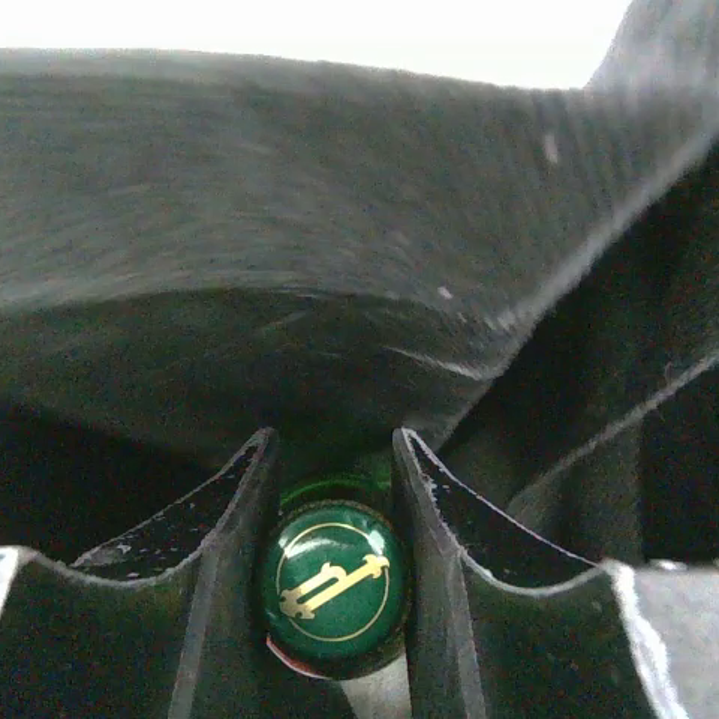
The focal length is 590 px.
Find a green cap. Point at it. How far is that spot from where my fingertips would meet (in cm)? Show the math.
Where the fingertips would meet: pixel (338, 444), depth ≈ 14.9 cm
Green cap: pixel (334, 572), depth ≈ 10.5 cm
Ahead = object depth − fingertip depth = 10.5 − 14.9 = -4.4 cm
Right of the fingertips ≈ 0.0 cm
Down from the fingertips ≈ 1.7 cm
Total distance = √(ahead² + right² + down²) = √((-4.4)² + 0.0² + 1.7²) = 4.7 cm
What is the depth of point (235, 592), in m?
0.087
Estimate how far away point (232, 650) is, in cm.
8.6
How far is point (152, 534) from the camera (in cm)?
8.3
